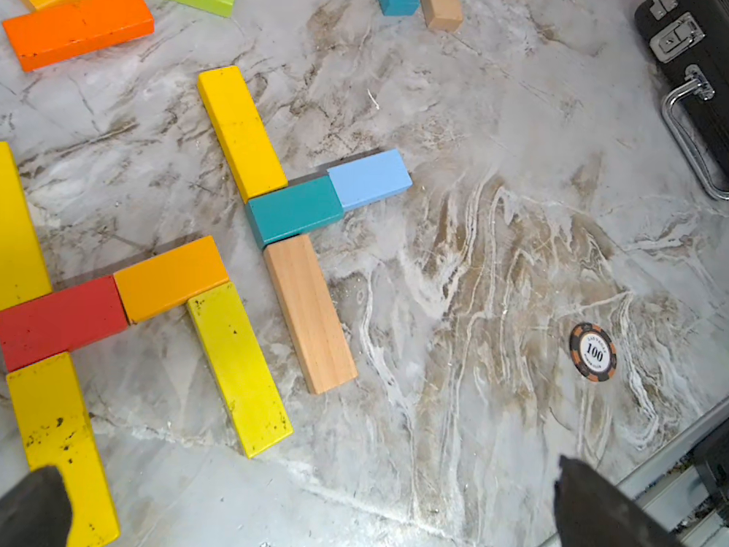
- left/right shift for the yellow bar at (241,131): 1.8 inches left.
